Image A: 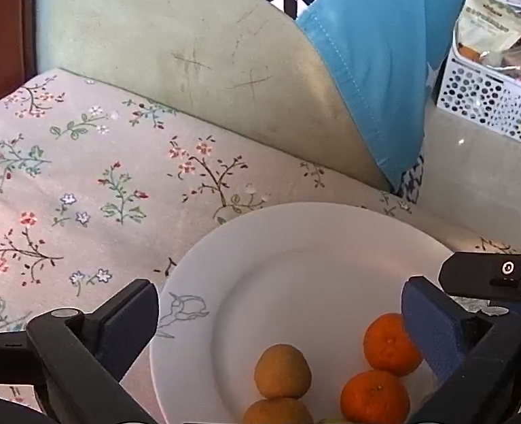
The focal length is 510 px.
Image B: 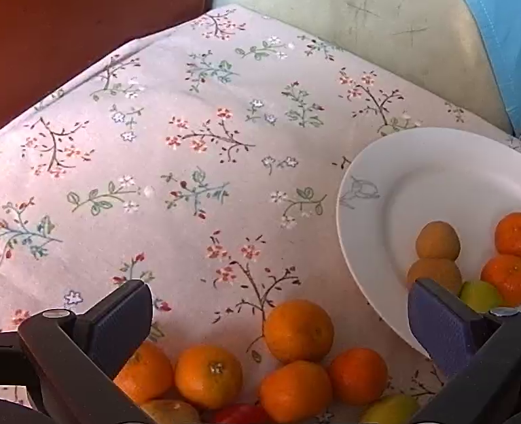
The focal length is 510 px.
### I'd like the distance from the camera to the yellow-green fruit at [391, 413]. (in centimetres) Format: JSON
{"answer_cm": 21.4}

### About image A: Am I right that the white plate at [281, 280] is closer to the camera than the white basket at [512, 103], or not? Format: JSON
{"answer": true}

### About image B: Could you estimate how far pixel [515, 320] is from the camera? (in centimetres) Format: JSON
{"answer_cm": 9.8}

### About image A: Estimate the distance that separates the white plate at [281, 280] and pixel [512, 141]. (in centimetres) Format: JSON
{"answer_cm": 108.8}

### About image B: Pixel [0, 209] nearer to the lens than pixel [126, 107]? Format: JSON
{"answer": true}

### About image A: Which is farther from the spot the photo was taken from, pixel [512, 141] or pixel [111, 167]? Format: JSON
{"answer": "pixel [512, 141]"}

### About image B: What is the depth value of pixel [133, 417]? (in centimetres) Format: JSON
{"answer_cm": 6.7}

